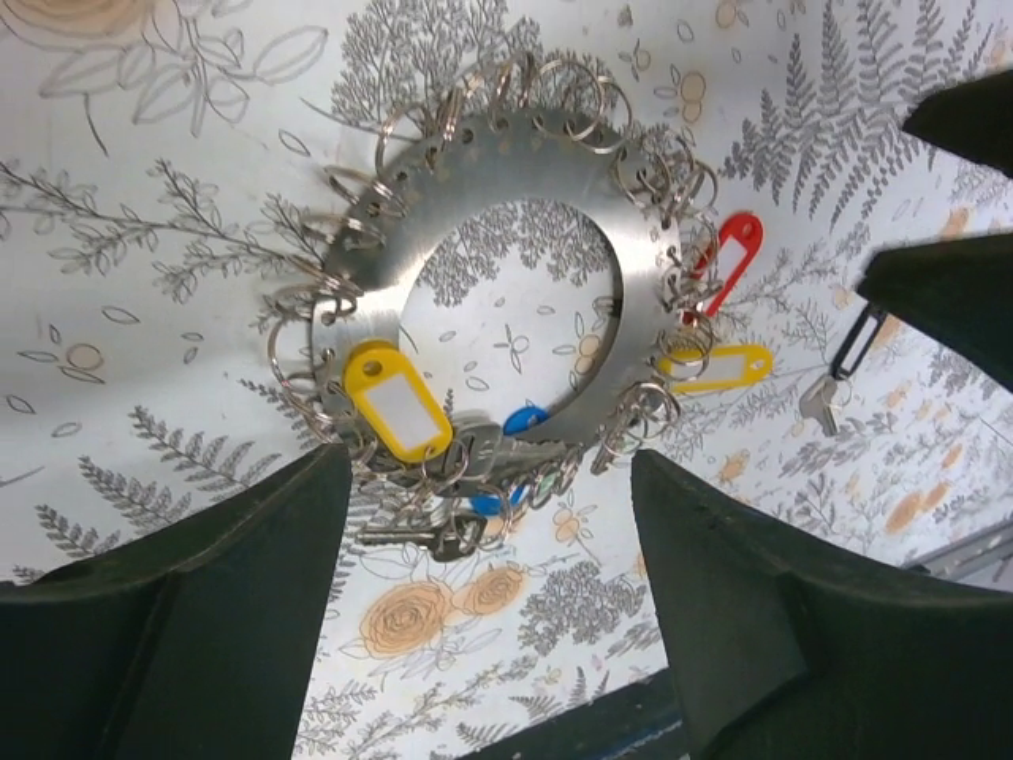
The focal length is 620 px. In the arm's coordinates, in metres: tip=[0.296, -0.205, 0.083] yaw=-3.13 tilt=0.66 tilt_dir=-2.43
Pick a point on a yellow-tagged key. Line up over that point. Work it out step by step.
Yellow-tagged key: at (388, 391)
Spot straight below the gripper: (395, 369)
Offset right in the image ~ -0.002 m
Offset up in the image ~ -0.008 m
Image right, in the arm's axes = (cos(yaw), sin(yaw)) = (cos(-3.13), sin(-3.13)) = (-1.000, -0.012)
Image up, in the arm's axes = (-sin(yaw), cos(yaw)) = (0.012, -1.000)
Move = offset right * image right + offset up * image up = -0.002 * (-1.000, -0.012) + (-0.008) * (0.012, -1.000) = (0.002, 0.008) m
Goal = tip + move = (0.296, -0.205) + (0.002, 0.008) = (0.298, -0.197) m
Length of the move = sqrt(0.002**2 + 0.008**2) = 0.008 m
Lined up already (within 0.02 m)? 0.008 < 0.02, so yes
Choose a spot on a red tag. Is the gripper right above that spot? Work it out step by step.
Red tag: at (739, 238)
Spot straight below the gripper: (395, 369)
Offset right in the image ~ 0.151 m
Offset up in the image ~ 0.022 m
Image right, in the arm's axes = (cos(yaw), sin(yaw)) = (cos(-3.13), sin(-3.13)) = (-1.000, -0.012)
Image up, in the arm's axes = (-sin(yaw), cos(yaw)) = (0.012, -1.000)
Move = offset right * image right + offset up * image up = 0.151 * (-1.000, -0.012) + 0.022 * (0.012, -1.000) = (-0.151, -0.024) m
Goal = tip + move = (0.296, -0.205) + (-0.151, -0.024) = (0.145, -0.229) m
Length of the move = sqrt((-0.151)**2 + (-0.024)**2) = 0.153 m
Lined up (within 0.02 m)? 0.153 >= 0.02, so no
